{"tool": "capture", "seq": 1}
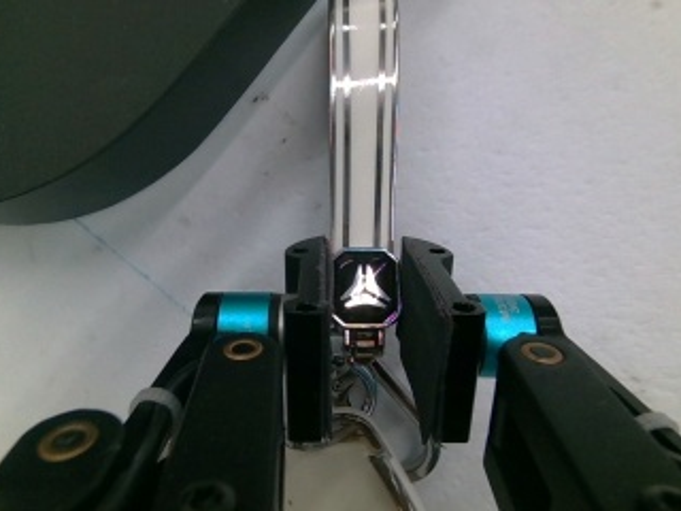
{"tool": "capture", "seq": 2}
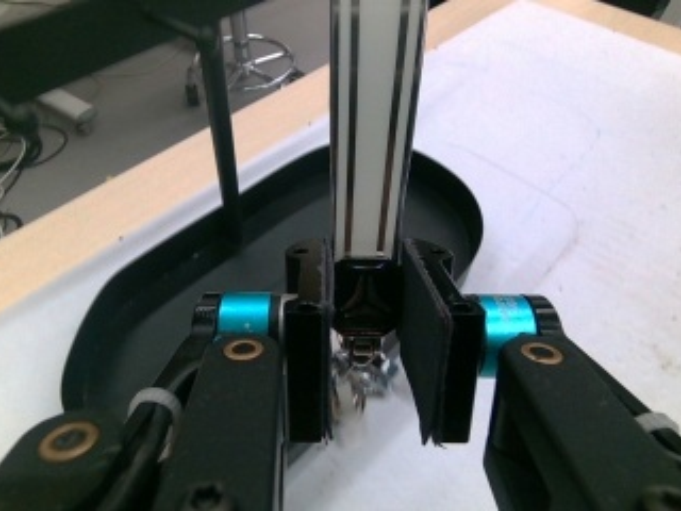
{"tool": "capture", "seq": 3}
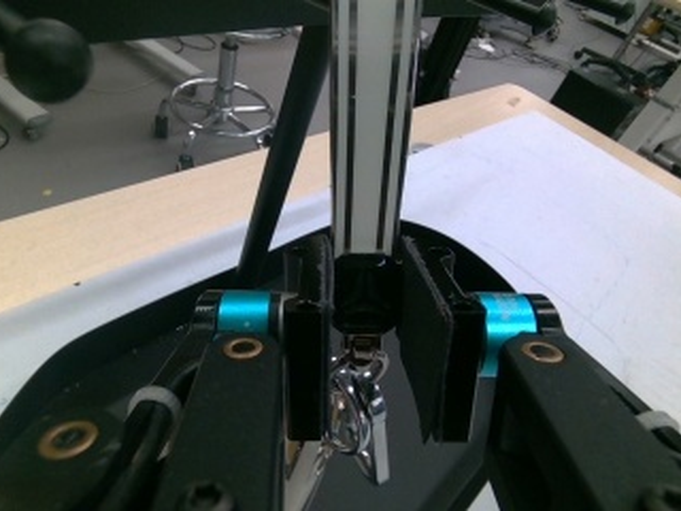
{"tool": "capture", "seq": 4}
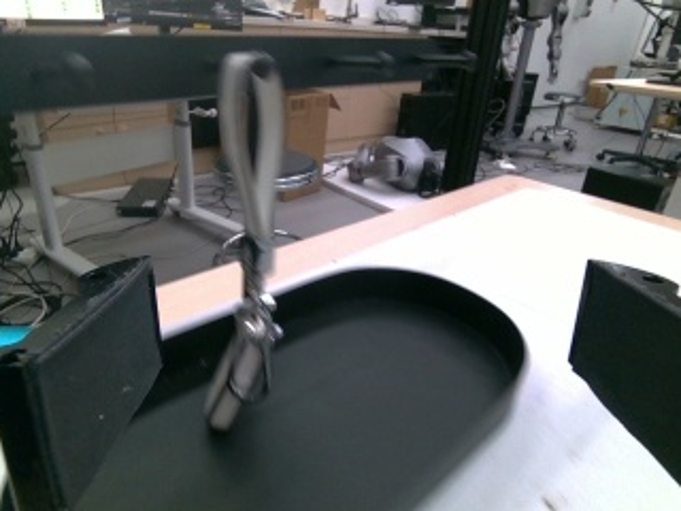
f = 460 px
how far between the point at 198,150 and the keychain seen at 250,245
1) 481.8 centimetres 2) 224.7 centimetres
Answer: 2
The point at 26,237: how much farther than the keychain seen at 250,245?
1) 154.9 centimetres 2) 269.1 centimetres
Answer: 1
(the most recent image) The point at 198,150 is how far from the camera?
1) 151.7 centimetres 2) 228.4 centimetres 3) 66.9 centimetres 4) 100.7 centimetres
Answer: 2
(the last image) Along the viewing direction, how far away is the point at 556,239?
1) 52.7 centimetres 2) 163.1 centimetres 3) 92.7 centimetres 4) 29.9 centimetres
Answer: 1
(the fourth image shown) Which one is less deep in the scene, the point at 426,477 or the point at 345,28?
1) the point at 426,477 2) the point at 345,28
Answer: 1
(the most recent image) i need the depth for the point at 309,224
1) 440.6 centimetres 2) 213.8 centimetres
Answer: 2
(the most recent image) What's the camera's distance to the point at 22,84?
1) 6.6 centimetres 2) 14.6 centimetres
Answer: 2
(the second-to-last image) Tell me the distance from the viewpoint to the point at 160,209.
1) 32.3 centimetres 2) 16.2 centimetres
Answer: 1
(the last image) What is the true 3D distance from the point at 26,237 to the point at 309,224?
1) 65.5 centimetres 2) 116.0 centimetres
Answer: 2
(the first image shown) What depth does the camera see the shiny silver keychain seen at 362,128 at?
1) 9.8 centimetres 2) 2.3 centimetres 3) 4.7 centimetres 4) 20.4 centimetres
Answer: 1
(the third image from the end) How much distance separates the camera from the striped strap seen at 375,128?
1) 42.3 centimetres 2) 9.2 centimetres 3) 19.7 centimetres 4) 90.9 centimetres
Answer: 2
